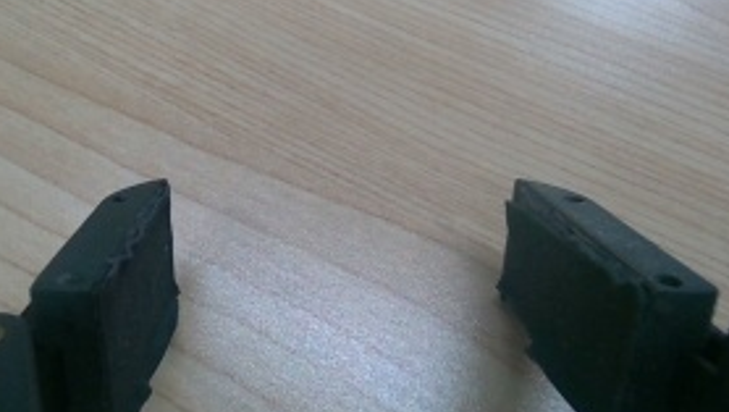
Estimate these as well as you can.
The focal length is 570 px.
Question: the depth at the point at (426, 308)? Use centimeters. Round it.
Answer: About 11 centimeters from the camera.

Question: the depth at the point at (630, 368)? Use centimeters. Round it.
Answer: About 7 centimeters from the camera.

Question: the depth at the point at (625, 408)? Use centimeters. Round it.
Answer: About 7 centimeters from the camera.

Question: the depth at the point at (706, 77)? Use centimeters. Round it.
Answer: About 14 centimeters from the camera.

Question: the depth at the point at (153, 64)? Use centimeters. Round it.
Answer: About 13 centimeters from the camera.

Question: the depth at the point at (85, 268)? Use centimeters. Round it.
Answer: About 6 centimeters from the camera.

